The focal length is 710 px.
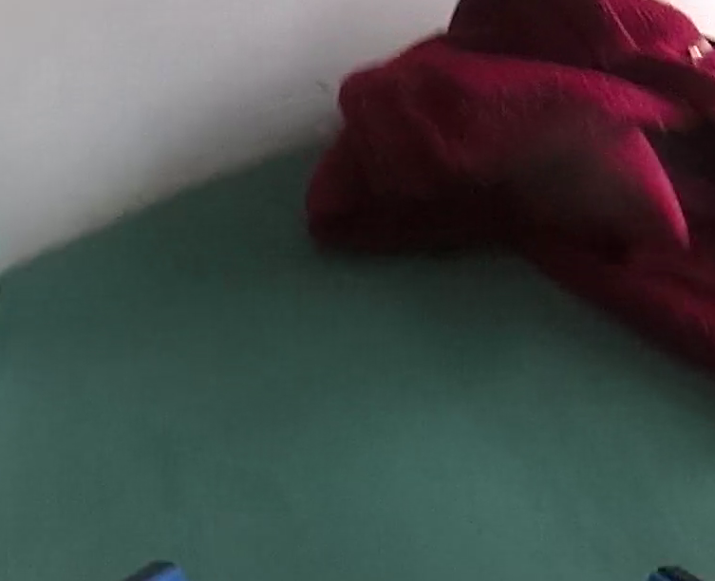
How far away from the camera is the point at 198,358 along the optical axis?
1.147 feet

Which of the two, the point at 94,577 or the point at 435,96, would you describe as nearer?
the point at 94,577

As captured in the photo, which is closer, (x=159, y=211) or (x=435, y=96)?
(x=435, y=96)

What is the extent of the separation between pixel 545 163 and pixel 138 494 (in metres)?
0.238

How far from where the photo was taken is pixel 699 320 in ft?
0.936

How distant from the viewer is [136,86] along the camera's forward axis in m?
0.398

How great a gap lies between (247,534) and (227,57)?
0.275 meters

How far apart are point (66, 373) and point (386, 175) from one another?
0.199m

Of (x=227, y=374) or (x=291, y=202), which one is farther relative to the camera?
(x=291, y=202)

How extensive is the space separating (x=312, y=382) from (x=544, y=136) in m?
0.155

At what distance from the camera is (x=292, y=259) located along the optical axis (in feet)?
1.297

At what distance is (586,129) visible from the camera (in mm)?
304

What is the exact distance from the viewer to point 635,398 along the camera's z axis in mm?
285

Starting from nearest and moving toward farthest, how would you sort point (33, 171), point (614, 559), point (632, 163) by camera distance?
1. point (614, 559)
2. point (632, 163)
3. point (33, 171)

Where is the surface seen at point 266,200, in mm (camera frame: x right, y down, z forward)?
(-57, -57, 443)

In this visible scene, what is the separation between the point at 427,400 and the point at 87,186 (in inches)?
10.19

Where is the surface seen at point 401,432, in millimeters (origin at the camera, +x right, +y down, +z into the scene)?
(18, 59, 294)

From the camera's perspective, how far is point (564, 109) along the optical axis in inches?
12.13

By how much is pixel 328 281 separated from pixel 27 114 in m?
0.209

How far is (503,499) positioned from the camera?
26.1cm

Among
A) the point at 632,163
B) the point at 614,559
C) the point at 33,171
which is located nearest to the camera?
the point at 614,559

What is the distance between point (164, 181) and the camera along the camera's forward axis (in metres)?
0.437

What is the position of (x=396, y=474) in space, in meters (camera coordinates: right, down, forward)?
(0.015, 0.074, 0.280)
